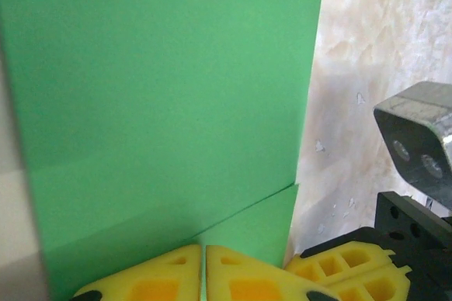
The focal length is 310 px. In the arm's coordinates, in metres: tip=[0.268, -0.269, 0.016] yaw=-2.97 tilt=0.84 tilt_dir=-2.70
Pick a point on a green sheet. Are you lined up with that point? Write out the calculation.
Green sheet: pixel (158, 72)
Going straight down, the gripper lands at: (195, 255)
Gap right in the picture ≈ -0.014 m
Gap up in the picture ≈ 0.056 m
Picture right, in the arm's axes = (cos(yaw), sin(yaw)) = (cos(-2.97), sin(-2.97)) = (-0.985, -0.171)
Picture up, in the arm's axes = (-sin(yaw), cos(yaw)) = (0.171, -0.985)
Move = gap right × picture right + gap up × picture up = -0.014 × (-0.985, -0.171) + 0.056 × (0.171, -0.985) = (0.023, -0.053) m
Goal = tip + move = (0.268, -0.269) + (0.023, -0.053) = (0.291, -0.322) m
Length of the move = √(0.023² + (-0.053)²) = 0.058 m
Lined up (within 0.02 m)? 0.058 ≥ 0.02, so no
